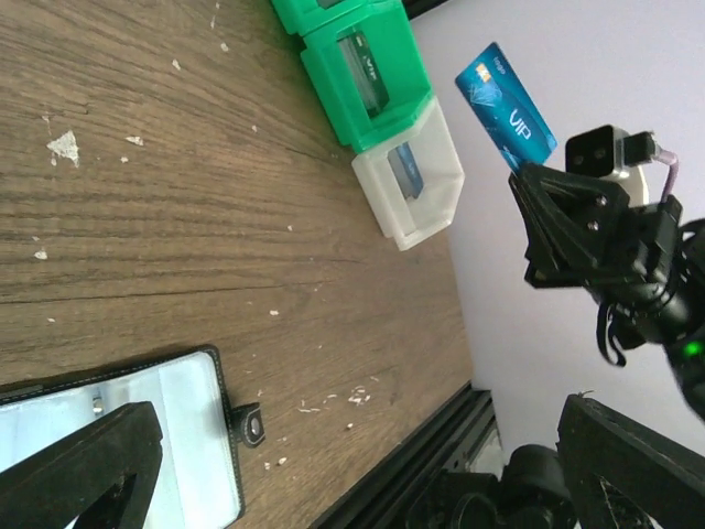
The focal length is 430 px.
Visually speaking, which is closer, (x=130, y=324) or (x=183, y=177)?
(x=130, y=324)

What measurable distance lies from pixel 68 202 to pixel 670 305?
394 mm

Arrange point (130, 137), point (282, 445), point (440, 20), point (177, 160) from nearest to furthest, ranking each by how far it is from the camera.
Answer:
point (130, 137)
point (177, 160)
point (282, 445)
point (440, 20)

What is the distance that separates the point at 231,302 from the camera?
11.45 inches

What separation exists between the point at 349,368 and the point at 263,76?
0.895 feet

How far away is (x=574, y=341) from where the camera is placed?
70.3 centimetres

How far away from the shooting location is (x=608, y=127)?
0.327m

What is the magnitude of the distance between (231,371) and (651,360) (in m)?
0.653

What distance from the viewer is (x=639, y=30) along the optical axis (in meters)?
0.654

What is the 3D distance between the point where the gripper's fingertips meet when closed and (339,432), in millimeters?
290

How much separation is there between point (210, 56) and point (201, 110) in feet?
0.172

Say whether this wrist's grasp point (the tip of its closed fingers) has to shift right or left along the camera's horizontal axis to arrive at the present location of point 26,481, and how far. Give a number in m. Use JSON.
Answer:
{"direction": "left", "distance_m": 0.047}

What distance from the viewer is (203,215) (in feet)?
0.936

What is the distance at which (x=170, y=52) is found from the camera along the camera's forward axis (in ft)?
0.950

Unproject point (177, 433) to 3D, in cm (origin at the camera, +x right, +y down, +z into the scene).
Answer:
(-9.3, 8.6, 22.3)

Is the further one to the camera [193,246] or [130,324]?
[193,246]

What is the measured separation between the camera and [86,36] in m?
0.238

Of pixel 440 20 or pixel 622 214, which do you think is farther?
pixel 440 20

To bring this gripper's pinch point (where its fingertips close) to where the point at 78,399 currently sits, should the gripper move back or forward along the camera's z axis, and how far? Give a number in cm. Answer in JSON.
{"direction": "forward", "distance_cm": 9.2}

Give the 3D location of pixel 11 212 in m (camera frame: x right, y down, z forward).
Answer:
(-0.153, -0.025, 0.189)

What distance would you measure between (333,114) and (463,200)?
40.3cm

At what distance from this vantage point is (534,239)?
11.96 inches

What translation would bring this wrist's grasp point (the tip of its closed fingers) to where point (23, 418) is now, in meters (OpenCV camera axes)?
(-0.133, 0.025, 0.074)

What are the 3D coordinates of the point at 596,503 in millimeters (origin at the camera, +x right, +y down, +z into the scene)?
(45, 44, 81)

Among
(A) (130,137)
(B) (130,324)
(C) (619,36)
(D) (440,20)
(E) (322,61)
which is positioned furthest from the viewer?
(D) (440,20)

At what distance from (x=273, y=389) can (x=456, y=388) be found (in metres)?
0.395

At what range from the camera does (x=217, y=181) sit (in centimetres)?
30.3
